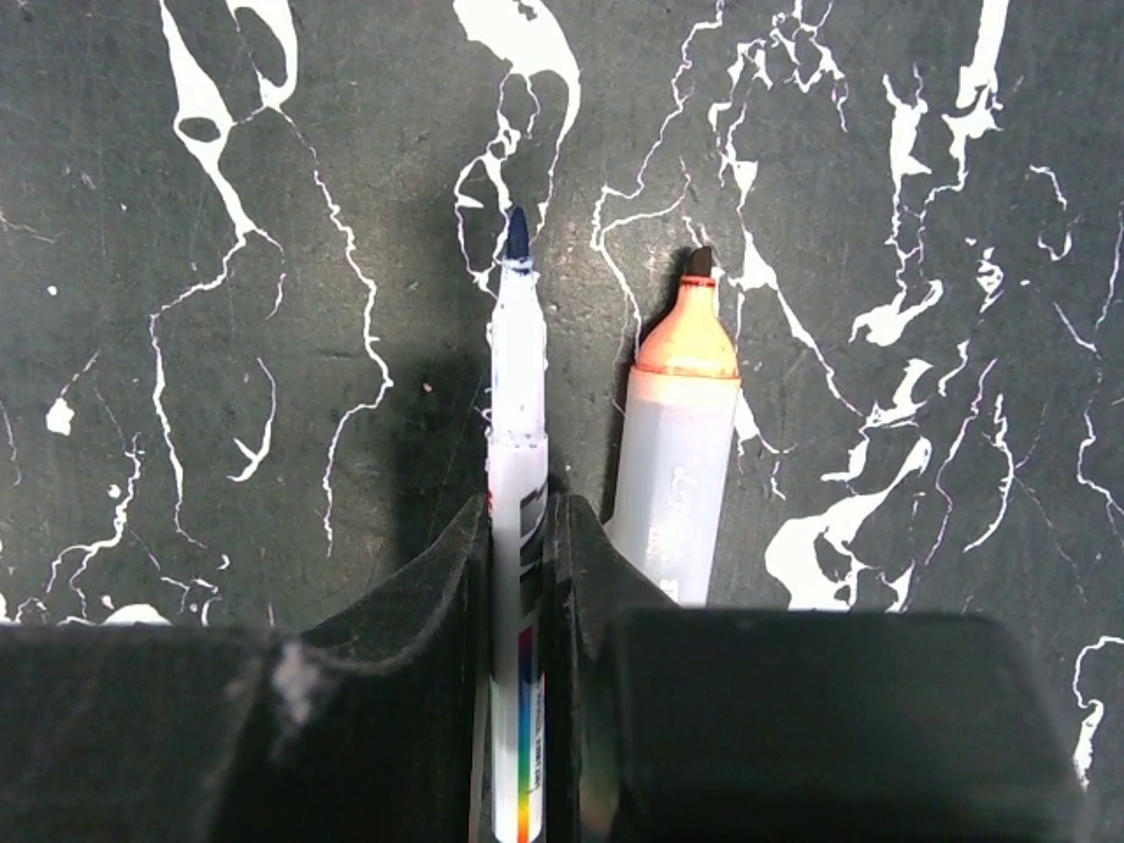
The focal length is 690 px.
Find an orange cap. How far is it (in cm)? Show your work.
Position in the image: (689, 343)
Endpoints: (686, 376), (693, 275)
Size in the image = √((693 − 686)² + (376 − 275)²) = 101 px
Real size ≈ 2.1 cm
Depth = focal length × real size ÷ size in the image = 690 × 2.1 ÷ 101 = 14.3 cm
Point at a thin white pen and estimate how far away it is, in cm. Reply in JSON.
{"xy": [517, 438], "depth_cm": 12.8}
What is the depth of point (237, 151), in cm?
13.4
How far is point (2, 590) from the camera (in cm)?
14.8
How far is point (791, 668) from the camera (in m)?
0.03
